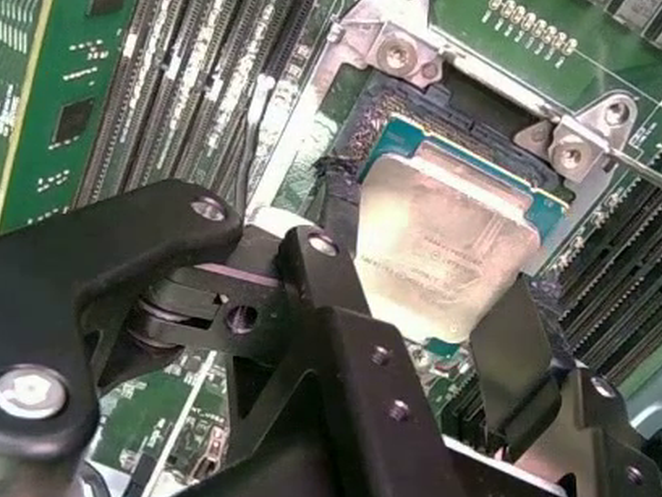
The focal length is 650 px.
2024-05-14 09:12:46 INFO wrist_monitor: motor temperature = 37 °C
**I want to know how far pixel (33, 122) is from the camera.**
About 5.2 inches

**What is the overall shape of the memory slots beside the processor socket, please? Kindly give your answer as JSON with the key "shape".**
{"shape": "long, narrow and straight"}

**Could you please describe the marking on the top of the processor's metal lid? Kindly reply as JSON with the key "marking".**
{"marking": "faint lines of engraved text"}

**Would you say pixel (199, 462) is behind pixel (382, 175), depth-wise, from the camera's view? Write 1 for yes and 0 for no.**
1

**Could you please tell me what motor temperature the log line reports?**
37 °C

**Distance of the cpu near (447, 232) from the lens?**
About 5.7 inches

**Let me check the distance from the cpu near (447, 232) to pixel (627, 394).**
About 3.5 inches

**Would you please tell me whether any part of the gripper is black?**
Yes, the gripper has black parts.

